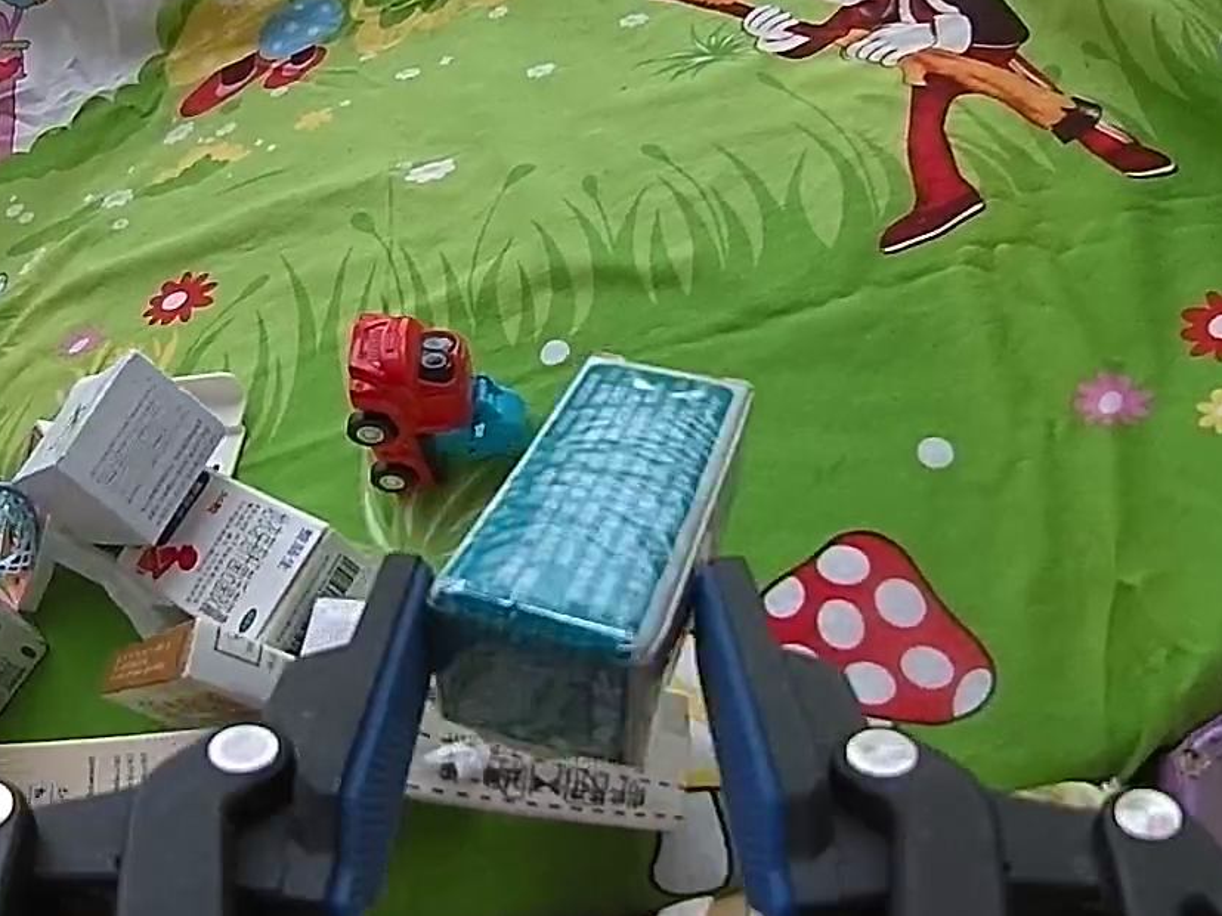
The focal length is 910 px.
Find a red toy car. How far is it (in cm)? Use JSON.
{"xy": [410, 377], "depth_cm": 24.1}
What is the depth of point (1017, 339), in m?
0.244
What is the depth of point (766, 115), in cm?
34.0
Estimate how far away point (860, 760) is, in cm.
7.6
